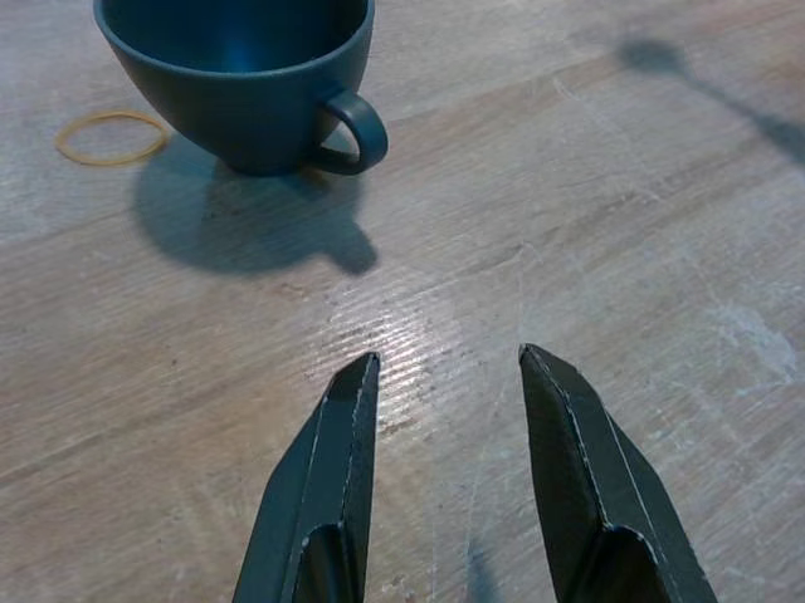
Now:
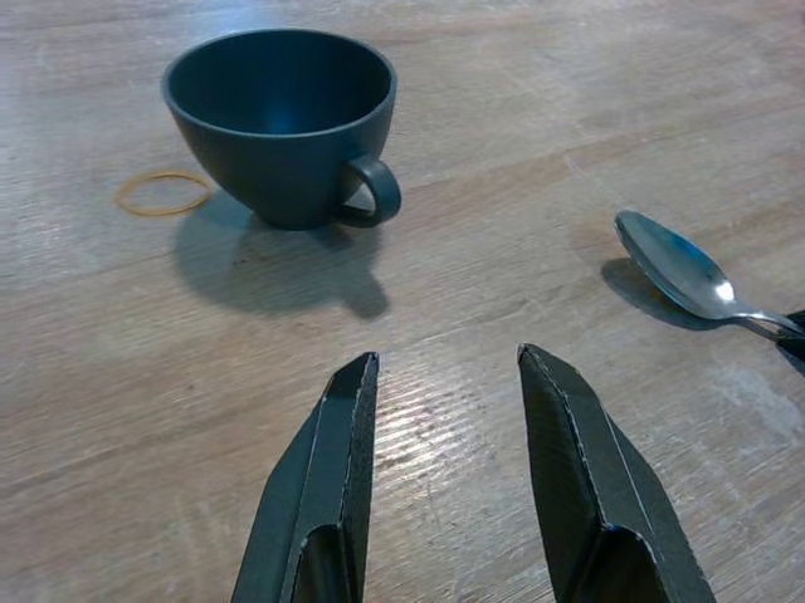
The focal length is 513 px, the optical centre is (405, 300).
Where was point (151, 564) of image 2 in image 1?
[156, 552]
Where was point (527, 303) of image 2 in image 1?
[522, 248]
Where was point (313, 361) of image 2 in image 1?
[303, 324]
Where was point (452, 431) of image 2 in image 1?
[454, 391]
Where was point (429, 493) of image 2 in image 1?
[435, 456]
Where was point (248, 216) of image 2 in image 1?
[212, 163]
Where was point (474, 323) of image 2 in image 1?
[469, 273]
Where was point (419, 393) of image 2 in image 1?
[417, 353]
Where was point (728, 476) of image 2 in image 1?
[725, 418]
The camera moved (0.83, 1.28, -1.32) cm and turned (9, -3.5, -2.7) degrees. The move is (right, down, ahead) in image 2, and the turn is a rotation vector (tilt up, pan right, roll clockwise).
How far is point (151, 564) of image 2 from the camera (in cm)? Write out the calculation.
In image 1: (156, 552)
Lens distortion: small
Without the rotation = (156, 552) rotated by (-9, 3.5, 2.7) degrees = (158, 639)
Shift in y = 639 − 564 = 75 px
Pixels from centre = 639 − 300 = 339 px
Depth = (focal length × move down − pixels from centre × move ahead) ÷ shift = (513 × 1.28 − 339 × (-1.32)) ÷ 75 = (656.64 − (-447.48)) ÷ 75 = 1104.12 ÷ 75 = 14.7 cm
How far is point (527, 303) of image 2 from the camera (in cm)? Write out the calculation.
In image 1: (522, 248)
Lens distortion: small
Without the rotation = (522, 248) rotated by (-9, 3.5, 2.7) degrees = (556, 335)
Shift in y = 335 − 303 = 32 px
Pixels from centre = 335 − 300 = 35 px
Depth = (focal length × move down − pixels from centre × move ahead) ÷ shift = (513 × 1.28 − 35 × (-1.32)) ÷ 32 = (656.64 − (-46.2)) ÷ 32 = 702.84 ÷ 32 = 22.0 cm
